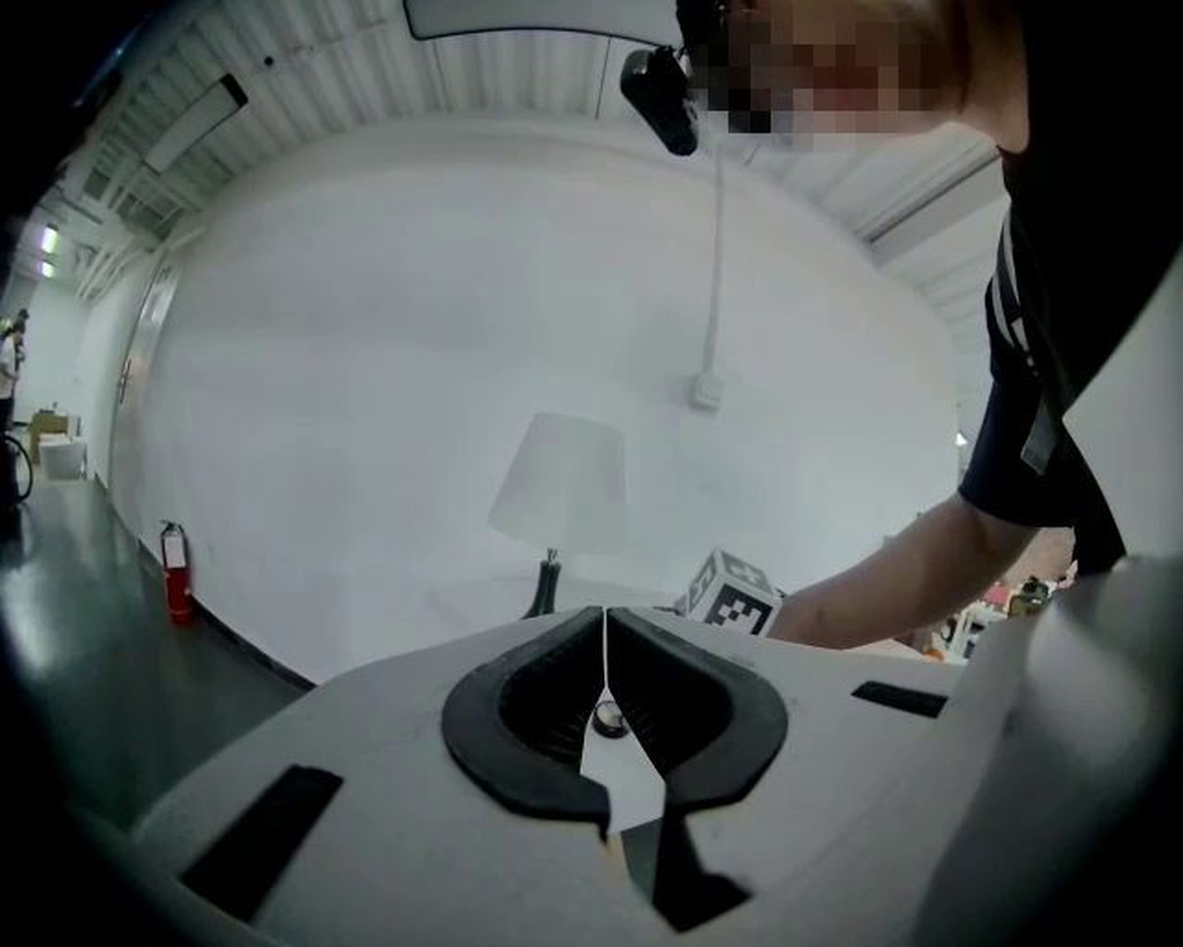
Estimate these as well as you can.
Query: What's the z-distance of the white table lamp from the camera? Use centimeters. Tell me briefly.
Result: The white table lamp lies at roughly 34.4 cm from the camera.
